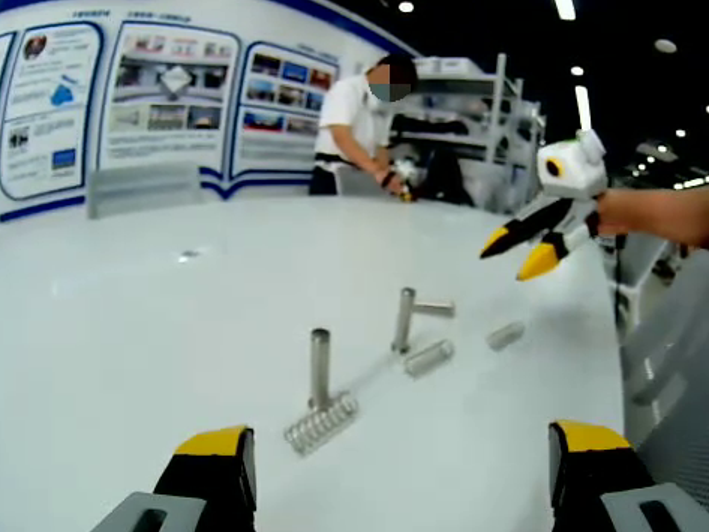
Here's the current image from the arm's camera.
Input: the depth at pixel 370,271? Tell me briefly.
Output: 474 mm, roughly.
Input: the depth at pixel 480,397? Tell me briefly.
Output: 212 mm, roughly.
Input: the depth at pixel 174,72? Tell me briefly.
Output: 1564 mm, roughly.
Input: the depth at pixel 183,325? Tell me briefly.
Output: 273 mm, roughly.
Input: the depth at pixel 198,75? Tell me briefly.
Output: 1693 mm, roughly.
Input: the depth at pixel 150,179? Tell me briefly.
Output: 872 mm, roughly.
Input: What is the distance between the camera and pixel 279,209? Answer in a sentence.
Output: I'd say 978 mm.
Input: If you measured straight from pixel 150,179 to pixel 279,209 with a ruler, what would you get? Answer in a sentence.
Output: That's roughly 471 mm.
